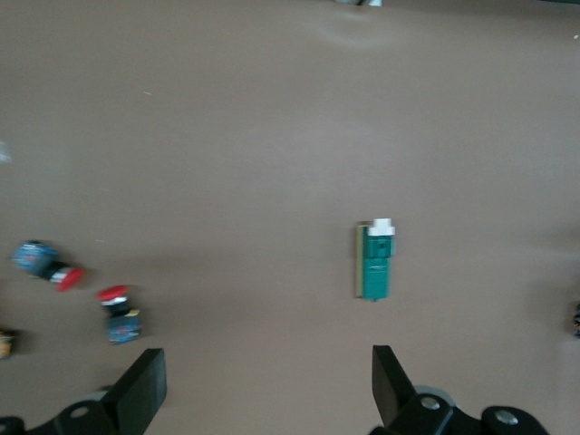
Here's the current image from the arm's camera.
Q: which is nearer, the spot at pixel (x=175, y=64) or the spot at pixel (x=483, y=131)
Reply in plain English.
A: The nearer one is the spot at pixel (x=175, y=64).
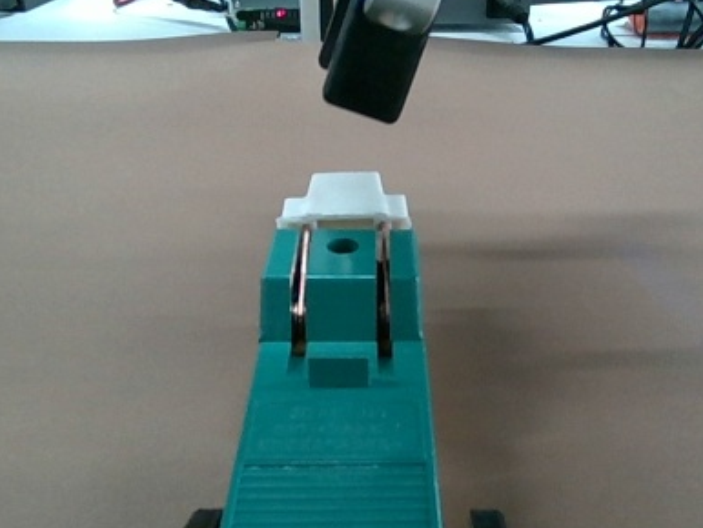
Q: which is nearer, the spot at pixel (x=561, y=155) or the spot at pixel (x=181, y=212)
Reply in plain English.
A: The nearer one is the spot at pixel (x=181, y=212).
